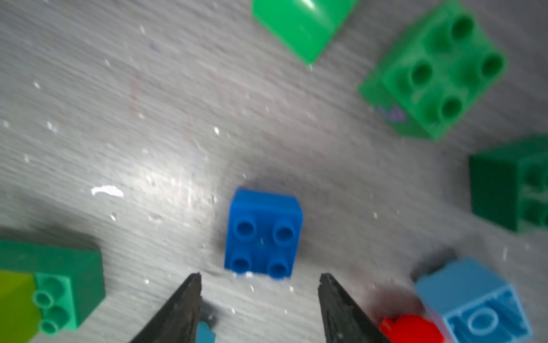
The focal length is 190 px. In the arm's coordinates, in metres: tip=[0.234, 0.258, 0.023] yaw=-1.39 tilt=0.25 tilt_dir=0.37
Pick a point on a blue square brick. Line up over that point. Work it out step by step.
Blue square brick: at (264, 235)
Where the gripper would land: (266, 262)
Error right in the image ≈ 0.000 m
Error up in the image ≈ 0.027 m
Image right, in the arm's axes = (cos(yaw), sin(yaw)) = (cos(-1.39), sin(-1.39)) = (0.180, -0.984)
Image up, in the arm's axes = (-sin(yaw), cos(yaw)) = (0.984, 0.180)
Move = error right × image right + error up × image up = 0.000 × (0.180, -0.984) + 0.027 × (0.984, 0.180) = (0.027, 0.005) m
New position = tip + move = (0.234, 0.258) + (0.027, 0.005) = (0.261, 0.263) m
Length of the move = √(0.027² + 0.005²) = 0.027 m
Lined up before the move (within 0.02 m)? 0.027 ≥ 0.02, so no
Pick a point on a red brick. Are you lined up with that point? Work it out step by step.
Red brick: at (411, 327)
Where the gripper would land: (266, 262)
Error right in the image ≈ 0.082 m
Error up in the image ≈ -0.030 m
Image right, in the arm's axes = (cos(yaw), sin(yaw)) = (cos(-1.39), sin(-1.39)) = (0.180, -0.984)
Image up, in the arm's axes = (-sin(yaw), cos(yaw)) = (0.984, 0.180)
Move = error right × image right + error up × image up = 0.082 × (0.180, -0.984) + (-0.030) × (0.984, 0.180) = (-0.015, -0.086) m
New position = tip + move = (0.234, 0.258) + (-0.015, -0.086) = (0.219, 0.172) m
Length of the move = √((-0.015)² + (-0.086)²) = 0.087 m
Lined up (within 0.02 m)? 0.087 ≥ 0.02, so no
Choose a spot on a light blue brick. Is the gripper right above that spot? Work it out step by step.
Light blue brick: at (477, 303)
Where the gripper would land: (266, 262)
Error right in the image ≈ 0.096 m
Error up in the image ≈ -0.001 m
Image right, in the arm's axes = (cos(yaw), sin(yaw)) = (cos(-1.39), sin(-1.39)) = (0.180, -0.984)
Image up, in the arm's axes = (-sin(yaw), cos(yaw)) = (0.984, 0.180)
Move = error right × image right + error up × image up = 0.096 × (0.180, -0.984) + (-0.001) × (0.984, 0.180) = (0.016, -0.095) m
New position = tip + move = (0.234, 0.258) + (0.016, -0.095) = (0.250, 0.163) m
Length of the move = √(0.016² + (-0.095)²) = 0.096 m
Lined up (within 0.02 m)? 0.096 ≥ 0.02, so no
